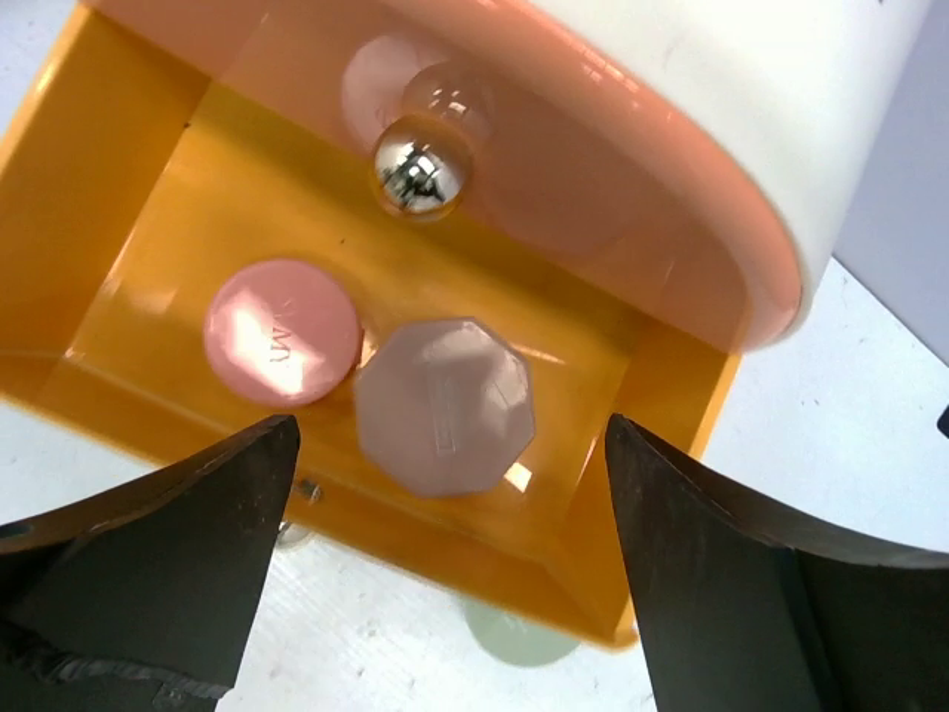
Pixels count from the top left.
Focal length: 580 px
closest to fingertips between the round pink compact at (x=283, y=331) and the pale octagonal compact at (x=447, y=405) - the pale octagonal compact
